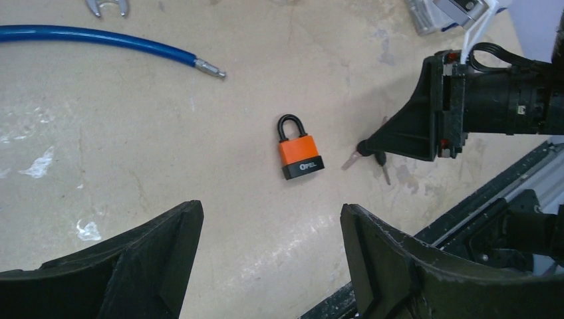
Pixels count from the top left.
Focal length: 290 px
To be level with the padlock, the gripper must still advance 12.8 centimetres.
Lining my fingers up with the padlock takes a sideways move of 2.6 centimetres to the right.
